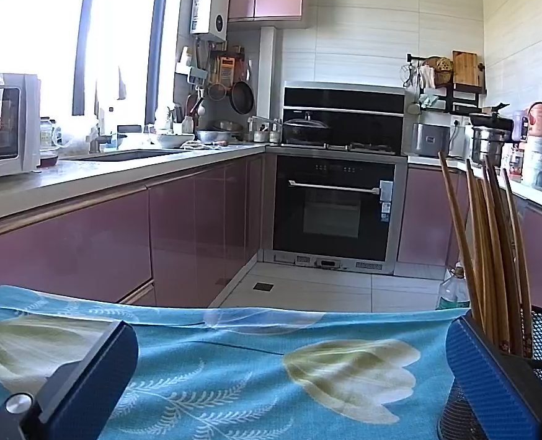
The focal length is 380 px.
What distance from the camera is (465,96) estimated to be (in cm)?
250.1

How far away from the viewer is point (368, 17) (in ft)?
8.428

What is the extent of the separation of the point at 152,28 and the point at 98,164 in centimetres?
153.8

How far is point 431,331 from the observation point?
37.5 centimetres

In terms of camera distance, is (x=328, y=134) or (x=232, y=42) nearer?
(x=328, y=134)

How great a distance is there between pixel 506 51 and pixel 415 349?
244.2 centimetres

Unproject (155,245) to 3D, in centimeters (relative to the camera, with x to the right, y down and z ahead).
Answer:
(-38.1, 8.5, 122.3)

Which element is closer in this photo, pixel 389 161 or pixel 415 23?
pixel 389 161

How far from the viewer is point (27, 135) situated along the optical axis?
762 millimetres

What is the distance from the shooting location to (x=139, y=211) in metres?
1.099

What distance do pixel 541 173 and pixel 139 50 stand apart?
2.280 meters

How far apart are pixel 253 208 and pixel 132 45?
4.184 feet

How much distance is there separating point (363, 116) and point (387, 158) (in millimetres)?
518

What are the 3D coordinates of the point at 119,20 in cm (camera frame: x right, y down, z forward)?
(-88.1, -113.7, 185.3)

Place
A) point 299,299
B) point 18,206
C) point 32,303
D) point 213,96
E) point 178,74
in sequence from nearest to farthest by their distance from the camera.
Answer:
point 32,303, point 18,206, point 299,299, point 178,74, point 213,96

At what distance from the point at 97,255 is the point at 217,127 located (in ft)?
6.715

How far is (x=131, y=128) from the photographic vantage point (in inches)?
83.93

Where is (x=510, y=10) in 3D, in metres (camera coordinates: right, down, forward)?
(1.492, -1.320, 1.783)

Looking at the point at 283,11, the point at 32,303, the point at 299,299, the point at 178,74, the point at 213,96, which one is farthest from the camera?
the point at 213,96

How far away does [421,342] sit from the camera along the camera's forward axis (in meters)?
0.360

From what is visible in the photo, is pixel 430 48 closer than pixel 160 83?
No

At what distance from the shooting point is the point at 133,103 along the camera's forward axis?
2.186 metres

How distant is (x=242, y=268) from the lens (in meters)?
2.274
